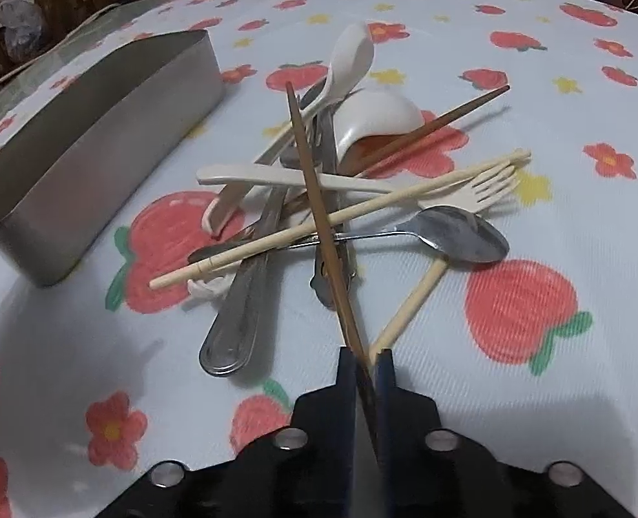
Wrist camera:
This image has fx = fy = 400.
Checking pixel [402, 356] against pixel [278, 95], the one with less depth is pixel [402, 356].
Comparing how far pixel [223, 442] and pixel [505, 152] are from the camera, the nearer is pixel [223, 442].
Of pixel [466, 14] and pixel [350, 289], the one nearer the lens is pixel [350, 289].
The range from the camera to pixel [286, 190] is 185 mm.
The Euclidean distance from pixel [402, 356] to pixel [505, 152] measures 132 mm.
